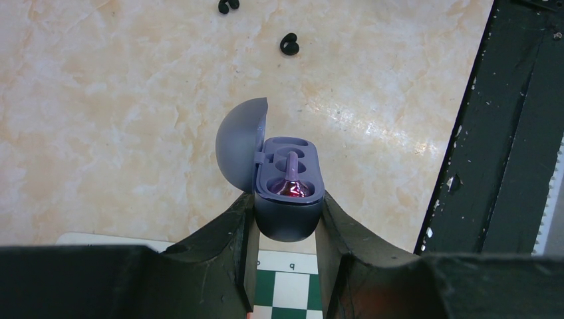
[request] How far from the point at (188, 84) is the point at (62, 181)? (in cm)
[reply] Approximately 18.0 cm.
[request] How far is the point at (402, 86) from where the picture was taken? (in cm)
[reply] Estimated at 34.7 cm.
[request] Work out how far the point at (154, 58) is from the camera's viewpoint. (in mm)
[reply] Approximately 346 mm.
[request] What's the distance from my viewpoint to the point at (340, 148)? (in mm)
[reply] Roughly 334 mm.
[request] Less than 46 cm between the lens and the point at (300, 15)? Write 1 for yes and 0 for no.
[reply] 1
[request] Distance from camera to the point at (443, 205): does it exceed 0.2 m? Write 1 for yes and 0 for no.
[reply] 1
